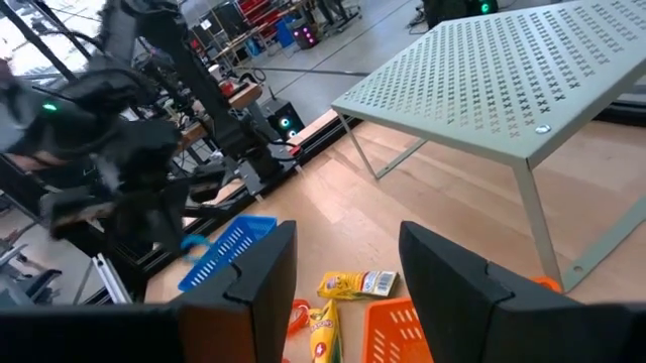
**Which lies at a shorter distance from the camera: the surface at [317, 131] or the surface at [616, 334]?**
surface at [616, 334]

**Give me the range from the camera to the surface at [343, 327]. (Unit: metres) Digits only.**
0.363

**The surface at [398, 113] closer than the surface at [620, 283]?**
no

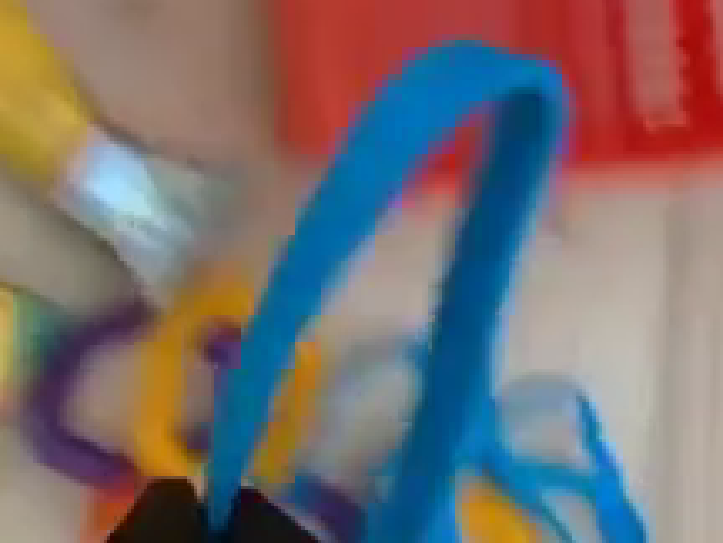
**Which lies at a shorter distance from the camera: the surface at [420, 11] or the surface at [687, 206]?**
surface at [420, 11]

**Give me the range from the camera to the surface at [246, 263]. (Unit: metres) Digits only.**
0.282

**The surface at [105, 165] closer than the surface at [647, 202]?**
yes

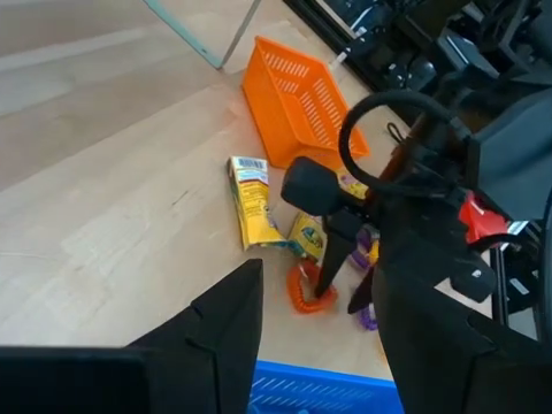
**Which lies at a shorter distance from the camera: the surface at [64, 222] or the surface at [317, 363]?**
surface at [64, 222]

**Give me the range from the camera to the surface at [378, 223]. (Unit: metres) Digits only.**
0.289

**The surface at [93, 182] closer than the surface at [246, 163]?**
yes

